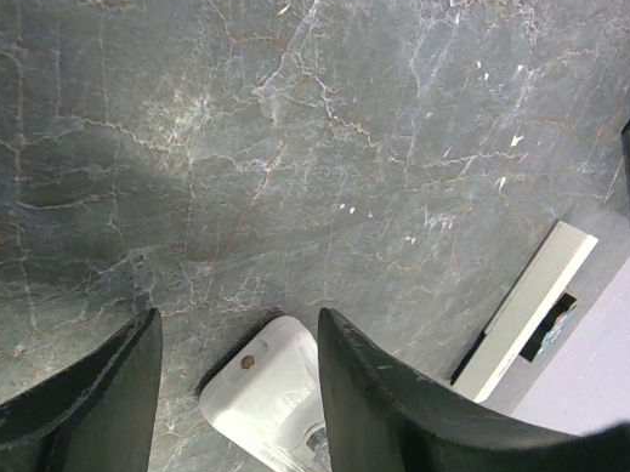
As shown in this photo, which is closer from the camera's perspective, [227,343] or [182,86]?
[182,86]

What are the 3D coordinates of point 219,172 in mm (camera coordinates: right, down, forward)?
(-26, -17, 140)

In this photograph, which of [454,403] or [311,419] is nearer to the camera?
[454,403]

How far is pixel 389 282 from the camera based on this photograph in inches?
9.99

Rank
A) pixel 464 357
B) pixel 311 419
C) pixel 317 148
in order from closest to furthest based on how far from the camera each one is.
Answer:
1. pixel 317 148
2. pixel 311 419
3. pixel 464 357

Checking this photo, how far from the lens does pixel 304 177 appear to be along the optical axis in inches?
6.61

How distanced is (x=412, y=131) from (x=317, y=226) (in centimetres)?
5.0

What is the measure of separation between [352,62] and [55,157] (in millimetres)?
90

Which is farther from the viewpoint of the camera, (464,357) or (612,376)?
(612,376)

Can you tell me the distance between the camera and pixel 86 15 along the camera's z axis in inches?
3.75

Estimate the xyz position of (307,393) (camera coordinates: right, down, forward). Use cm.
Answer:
(-0.3, 6.1, 20.4)

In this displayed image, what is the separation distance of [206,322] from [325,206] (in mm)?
57

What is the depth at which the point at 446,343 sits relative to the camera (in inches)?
14.75

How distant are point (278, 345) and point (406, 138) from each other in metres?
0.088

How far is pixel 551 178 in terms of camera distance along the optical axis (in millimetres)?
345

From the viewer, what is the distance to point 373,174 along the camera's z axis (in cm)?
19.6

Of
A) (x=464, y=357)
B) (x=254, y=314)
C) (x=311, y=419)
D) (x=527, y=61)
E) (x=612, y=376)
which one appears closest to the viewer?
(x=254, y=314)

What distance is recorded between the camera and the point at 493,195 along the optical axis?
290 mm

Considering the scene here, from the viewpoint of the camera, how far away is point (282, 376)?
0.613ft

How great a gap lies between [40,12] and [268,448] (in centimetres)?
17.6

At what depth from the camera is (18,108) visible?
94 millimetres

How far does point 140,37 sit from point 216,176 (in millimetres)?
44

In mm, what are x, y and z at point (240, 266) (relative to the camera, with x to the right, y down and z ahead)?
(-24, 10, 167)
